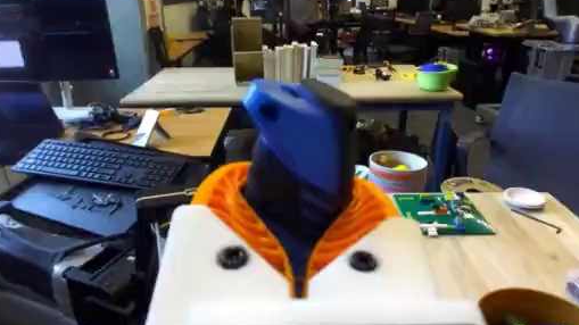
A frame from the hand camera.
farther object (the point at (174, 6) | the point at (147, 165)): The point at (174, 6).
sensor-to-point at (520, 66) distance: 3.77 m.
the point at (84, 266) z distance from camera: 0.40 m.
